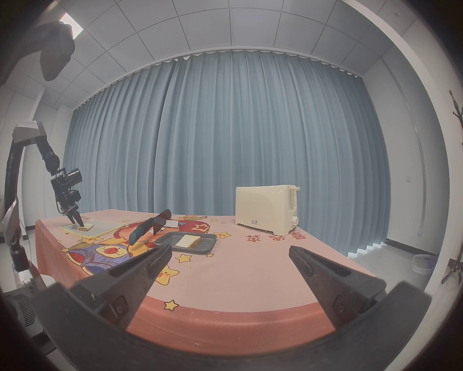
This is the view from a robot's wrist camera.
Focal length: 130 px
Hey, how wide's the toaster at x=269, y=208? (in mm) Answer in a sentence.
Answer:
The width across the toaster at x=269, y=208 works out to 147mm.
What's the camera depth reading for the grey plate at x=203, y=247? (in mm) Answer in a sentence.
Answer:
The range from the camera to the grey plate at x=203, y=247 is 293mm.
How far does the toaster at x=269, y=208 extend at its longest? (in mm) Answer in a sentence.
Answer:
Judging from the image, the toaster at x=269, y=208 is about 235mm long.
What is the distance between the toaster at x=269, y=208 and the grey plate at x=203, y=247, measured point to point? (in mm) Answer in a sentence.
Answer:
A straight line from the toaster at x=269, y=208 to the grey plate at x=203, y=247 would be 233mm long.
